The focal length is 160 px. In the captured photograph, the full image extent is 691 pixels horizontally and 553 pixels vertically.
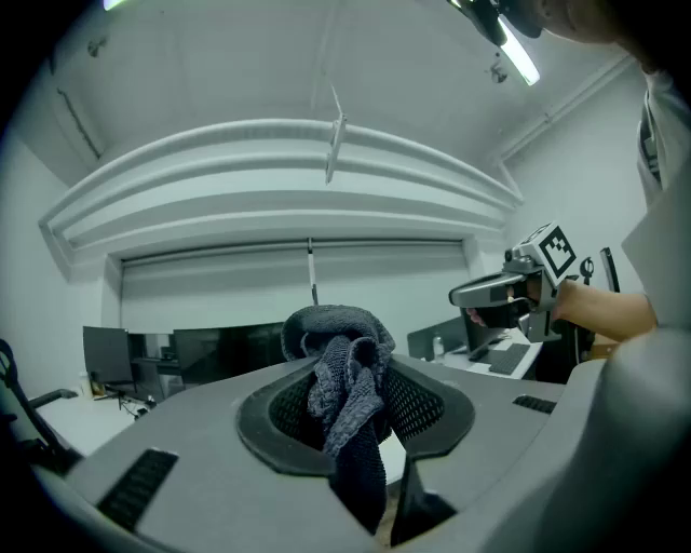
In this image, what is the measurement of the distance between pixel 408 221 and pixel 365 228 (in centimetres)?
40.6

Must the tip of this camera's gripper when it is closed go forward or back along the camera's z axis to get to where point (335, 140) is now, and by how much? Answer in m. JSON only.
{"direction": "forward", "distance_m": 0.554}

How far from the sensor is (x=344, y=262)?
1.297m

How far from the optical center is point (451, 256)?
1.646 meters

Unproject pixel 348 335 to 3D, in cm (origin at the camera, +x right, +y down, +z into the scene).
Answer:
(-0.1, 3.7, 9.8)

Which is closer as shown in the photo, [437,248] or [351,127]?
[351,127]

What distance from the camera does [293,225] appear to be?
3.393 ft

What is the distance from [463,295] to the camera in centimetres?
20.8

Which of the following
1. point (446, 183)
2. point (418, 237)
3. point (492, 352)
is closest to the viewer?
point (492, 352)

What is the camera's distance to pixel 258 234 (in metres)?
1.029

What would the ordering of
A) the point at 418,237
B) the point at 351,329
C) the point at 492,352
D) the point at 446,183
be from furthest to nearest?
1. the point at 418,237
2. the point at 446,183
3. the point at 492,352
4. the point at 351,329

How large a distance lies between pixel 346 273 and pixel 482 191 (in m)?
1.542

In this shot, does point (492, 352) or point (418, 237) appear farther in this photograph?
point (418, 237)

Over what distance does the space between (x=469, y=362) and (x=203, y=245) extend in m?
2.008

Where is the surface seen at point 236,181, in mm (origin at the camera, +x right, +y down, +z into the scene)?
(-743, -622, 865)

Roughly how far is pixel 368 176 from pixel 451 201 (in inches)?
35.25

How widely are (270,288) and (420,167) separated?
1.410 meters

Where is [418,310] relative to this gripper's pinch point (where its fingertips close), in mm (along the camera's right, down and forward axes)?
(606, 256, 1262)

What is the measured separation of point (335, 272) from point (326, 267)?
0.259 feet

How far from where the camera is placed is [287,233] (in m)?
1.097

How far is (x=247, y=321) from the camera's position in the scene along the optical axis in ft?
3.323

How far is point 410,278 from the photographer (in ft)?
4.677

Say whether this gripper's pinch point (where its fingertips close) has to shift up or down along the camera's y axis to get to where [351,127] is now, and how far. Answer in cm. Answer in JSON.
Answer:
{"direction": "up", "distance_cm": 77.4}

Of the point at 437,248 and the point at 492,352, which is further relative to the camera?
the point at 437,248

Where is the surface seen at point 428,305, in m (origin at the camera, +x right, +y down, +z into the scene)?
(0.728, 0.271, 1.411)

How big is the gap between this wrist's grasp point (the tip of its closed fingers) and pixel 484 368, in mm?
1053

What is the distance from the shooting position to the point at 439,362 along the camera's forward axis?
934 mm
